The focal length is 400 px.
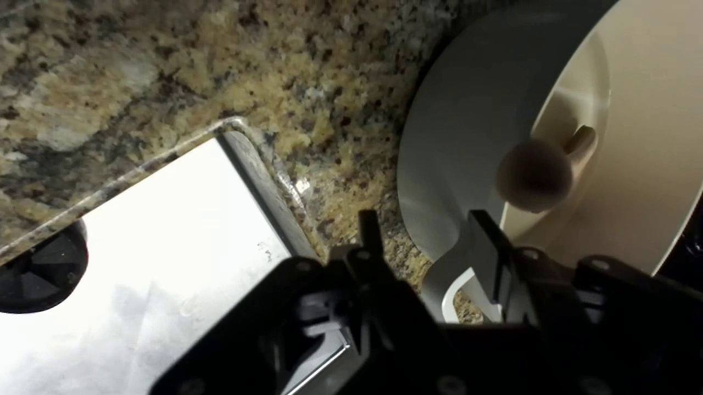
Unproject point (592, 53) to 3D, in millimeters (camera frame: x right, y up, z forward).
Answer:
(193, 118, 326)

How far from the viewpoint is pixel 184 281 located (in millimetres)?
406

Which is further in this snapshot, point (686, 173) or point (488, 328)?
point (686, 173)

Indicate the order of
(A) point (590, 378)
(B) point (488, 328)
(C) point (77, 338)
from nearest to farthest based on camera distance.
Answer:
1. (A) point (590, 378)
2. (B) point (488, 328)
3. (C) point (77, 338)

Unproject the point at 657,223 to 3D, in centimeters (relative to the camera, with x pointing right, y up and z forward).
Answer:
(25.5, -2.1, 34.0)

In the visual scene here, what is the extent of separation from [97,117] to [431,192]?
7.14 inches

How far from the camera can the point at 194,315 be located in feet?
1.394

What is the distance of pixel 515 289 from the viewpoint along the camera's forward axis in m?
0.119

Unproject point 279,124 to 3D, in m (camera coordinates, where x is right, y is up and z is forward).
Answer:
(-0.044, 0.043, 0.237)

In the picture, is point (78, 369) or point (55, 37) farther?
point (78, 369)

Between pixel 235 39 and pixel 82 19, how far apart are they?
66 mm

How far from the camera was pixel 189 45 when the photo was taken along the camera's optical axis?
199 mm

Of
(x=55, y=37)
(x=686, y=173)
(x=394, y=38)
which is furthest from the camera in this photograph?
(x=686, y=173)

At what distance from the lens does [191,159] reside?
0.368 meters

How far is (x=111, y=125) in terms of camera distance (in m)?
0.193

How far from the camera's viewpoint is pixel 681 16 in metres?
0.259

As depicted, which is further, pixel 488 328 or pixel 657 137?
pixel 657 137

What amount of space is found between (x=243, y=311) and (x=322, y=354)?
0.476 metres

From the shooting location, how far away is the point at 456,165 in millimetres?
224

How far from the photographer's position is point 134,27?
0.185 meters

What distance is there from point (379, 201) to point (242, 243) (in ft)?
0.626

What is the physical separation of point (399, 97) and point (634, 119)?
0.728ft

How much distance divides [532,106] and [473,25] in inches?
4.41
